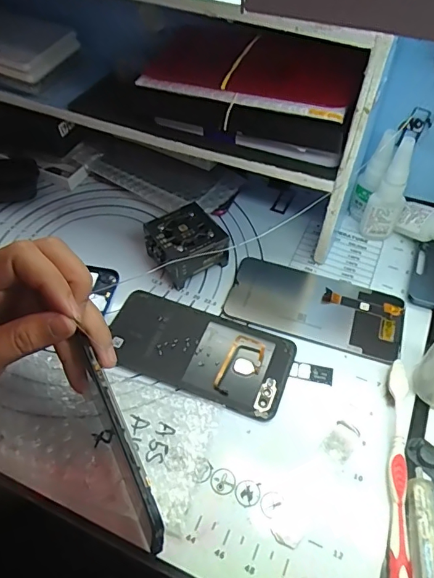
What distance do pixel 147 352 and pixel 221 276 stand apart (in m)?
0.10

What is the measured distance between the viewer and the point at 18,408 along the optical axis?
33.7 cm

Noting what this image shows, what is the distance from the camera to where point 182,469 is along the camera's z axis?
0.31 metres

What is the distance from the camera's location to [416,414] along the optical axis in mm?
344

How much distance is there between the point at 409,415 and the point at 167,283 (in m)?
0.22

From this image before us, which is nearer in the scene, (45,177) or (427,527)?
(427,527)

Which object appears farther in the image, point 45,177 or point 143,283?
point 45,177

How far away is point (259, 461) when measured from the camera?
1.055 feet

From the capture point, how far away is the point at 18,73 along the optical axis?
405mm

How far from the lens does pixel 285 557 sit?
0.29m

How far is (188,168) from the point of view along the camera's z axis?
1.555ft

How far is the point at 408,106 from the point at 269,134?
4.95 inches

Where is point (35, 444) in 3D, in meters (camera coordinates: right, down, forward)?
(-0.125, 0.107, 0.316)

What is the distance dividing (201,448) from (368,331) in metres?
0.17

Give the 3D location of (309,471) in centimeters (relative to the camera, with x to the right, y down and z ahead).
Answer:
(6.4, 12.7, 31.8)

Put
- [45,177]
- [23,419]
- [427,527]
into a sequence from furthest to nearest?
[45,177] > [23,419] > [427,527]

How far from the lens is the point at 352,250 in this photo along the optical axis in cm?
44.4

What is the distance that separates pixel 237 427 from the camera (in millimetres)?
334

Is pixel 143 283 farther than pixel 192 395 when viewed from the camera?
Yes

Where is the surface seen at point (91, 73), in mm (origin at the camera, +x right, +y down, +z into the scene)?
(-120, -207, 441)

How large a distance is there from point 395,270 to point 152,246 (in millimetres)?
224

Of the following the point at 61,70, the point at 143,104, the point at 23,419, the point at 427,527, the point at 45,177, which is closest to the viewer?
the point at 427,527

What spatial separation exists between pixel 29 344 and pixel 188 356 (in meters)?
0.14
